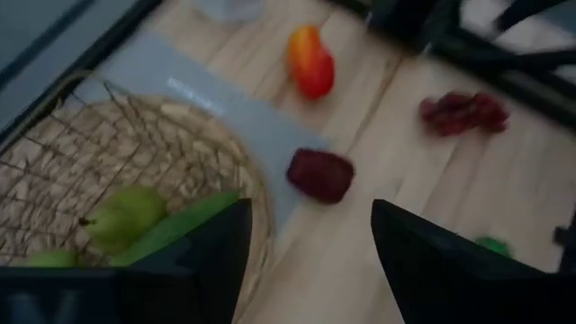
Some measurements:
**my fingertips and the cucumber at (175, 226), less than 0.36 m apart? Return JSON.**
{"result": true}

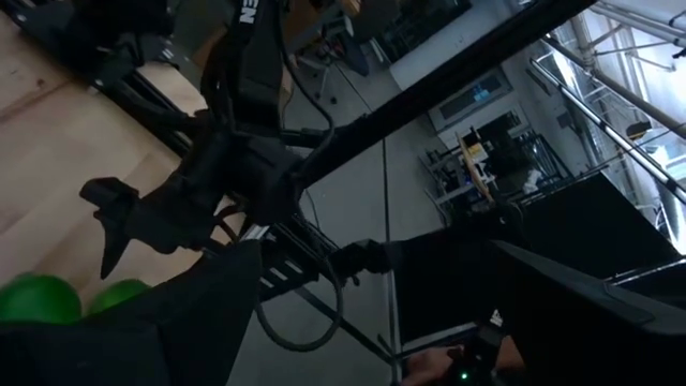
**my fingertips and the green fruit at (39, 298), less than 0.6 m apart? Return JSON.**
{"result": true}

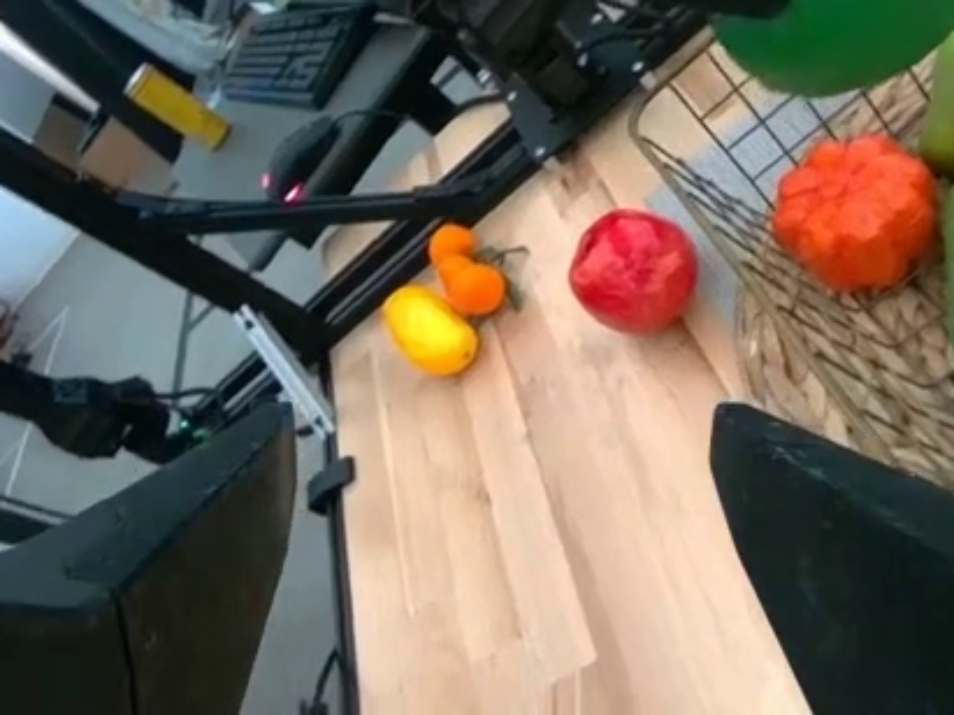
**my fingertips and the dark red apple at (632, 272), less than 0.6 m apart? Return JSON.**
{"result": true}

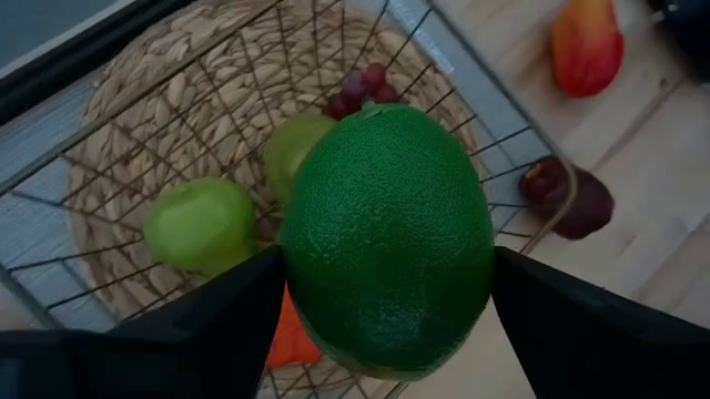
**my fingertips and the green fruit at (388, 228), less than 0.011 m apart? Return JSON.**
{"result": false}

